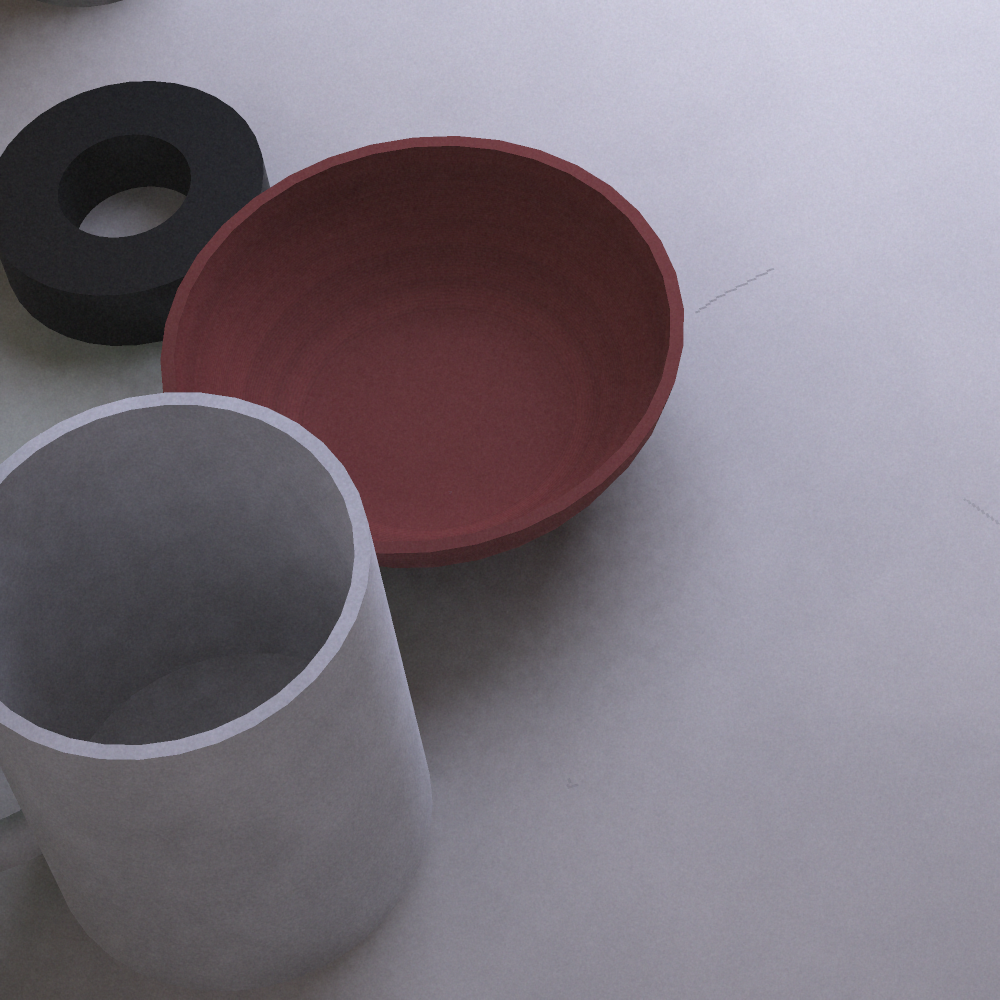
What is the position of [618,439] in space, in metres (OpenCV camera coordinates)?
(0.026, -0.013, 0.642)

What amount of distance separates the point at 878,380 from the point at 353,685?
0.180 m

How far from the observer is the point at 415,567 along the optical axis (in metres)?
0.622

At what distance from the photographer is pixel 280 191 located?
668 millimetres

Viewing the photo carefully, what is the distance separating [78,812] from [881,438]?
8.33 inches

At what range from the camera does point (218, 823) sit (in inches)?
21.17

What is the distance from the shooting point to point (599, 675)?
0.627 meters

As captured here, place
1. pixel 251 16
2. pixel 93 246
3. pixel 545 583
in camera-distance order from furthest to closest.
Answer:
1. pixel 251 16
2. pixel 93 246
3. pixel 545 583

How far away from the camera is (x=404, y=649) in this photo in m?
0.635

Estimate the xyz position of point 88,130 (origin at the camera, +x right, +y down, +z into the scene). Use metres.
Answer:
(-0.099, -0.089, 0.706)

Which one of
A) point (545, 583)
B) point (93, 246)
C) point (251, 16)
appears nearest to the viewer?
point (545, 583)

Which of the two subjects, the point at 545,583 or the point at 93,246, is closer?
the point at 545,583

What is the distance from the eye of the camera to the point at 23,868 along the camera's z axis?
2.014 feet

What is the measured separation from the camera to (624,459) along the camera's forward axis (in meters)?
0.616

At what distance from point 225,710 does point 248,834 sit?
0.279ft

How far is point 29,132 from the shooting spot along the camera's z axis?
70.8cm

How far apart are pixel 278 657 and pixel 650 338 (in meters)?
0.108

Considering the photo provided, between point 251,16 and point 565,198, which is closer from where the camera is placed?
point 565,198

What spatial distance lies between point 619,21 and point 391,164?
9.3 centimetres

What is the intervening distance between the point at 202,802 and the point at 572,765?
4.28 inches

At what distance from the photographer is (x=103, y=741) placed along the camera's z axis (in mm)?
625

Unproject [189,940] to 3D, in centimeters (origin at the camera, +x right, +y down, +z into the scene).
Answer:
(-6.1, 8.6, 57.5)
